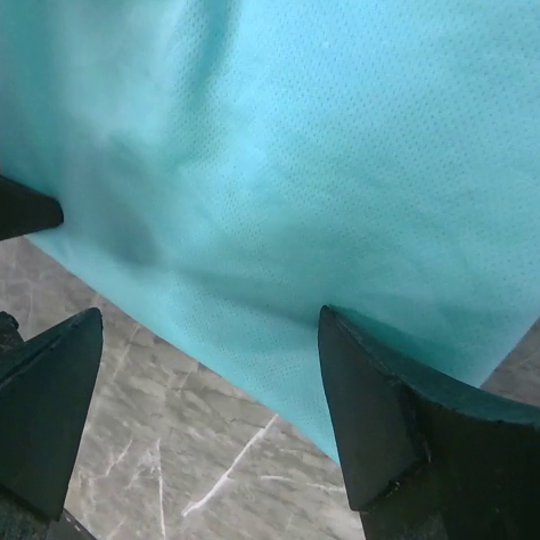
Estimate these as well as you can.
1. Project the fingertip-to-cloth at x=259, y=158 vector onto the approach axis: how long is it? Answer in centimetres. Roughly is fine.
3 cm
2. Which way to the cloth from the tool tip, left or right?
Right
